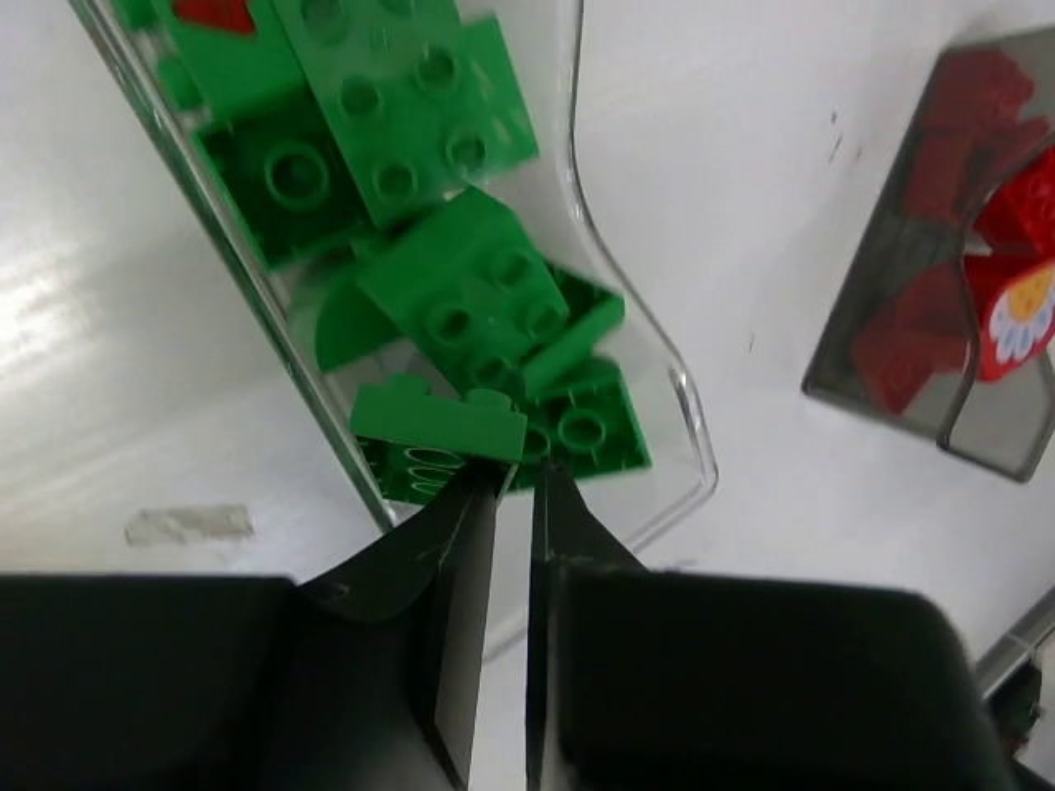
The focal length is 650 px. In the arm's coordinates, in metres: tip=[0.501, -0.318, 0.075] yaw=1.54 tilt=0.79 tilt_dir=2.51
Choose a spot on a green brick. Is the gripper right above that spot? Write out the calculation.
Green brick: pixel (416, 89)
Going straight down, the gripper lands at: (501, 473)
Gap right in the image: about -0.016 m
Gap up in the image: about 0.082 m
Image right, in the arm's axes = (cos(yaw), sin(yaw)) = (cos(1.54), sin(1.54)) = (0.031, 1.000)
Image up, in the arm's axes = (-sin(yaw), cos(yaw)) = (-1.000, 0.031)
Move = gap right * image right + gap up * image up = -0.016 * (0.031, 1.000) + 0.082 * (-1.000, 0.031) = (-0.082, -0.013) m
Goal = tip + move = (0.501, -0.318) + (-0.082, -0.013) = (0.419, -0.331) m
Distance to move = sqrt((-0.082)^2 + (-0.013)^2) = 0.083 m
Lined up (within 0.02 m)? 0.083 >= 0.02, so no
